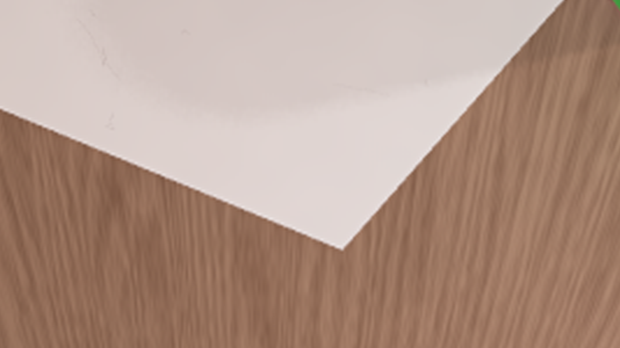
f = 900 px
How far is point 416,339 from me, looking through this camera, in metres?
0.366 m.

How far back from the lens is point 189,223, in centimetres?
31.6 cm.

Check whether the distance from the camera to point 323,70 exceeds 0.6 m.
No.

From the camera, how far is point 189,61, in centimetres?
27.4 cm.

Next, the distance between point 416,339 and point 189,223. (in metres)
0.109 m.

